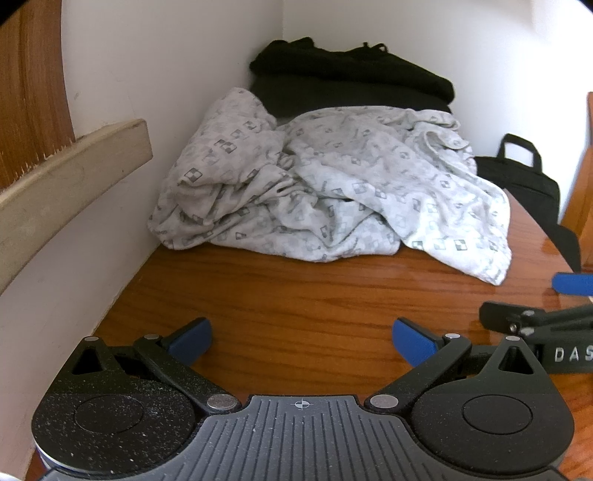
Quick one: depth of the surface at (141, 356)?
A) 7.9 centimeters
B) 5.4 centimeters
A
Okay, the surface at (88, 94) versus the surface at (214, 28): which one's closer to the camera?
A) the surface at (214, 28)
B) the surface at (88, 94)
B
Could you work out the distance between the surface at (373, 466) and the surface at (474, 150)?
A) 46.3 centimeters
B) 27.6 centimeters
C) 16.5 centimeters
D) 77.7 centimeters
D
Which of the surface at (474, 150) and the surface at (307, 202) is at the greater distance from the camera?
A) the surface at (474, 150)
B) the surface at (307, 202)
A
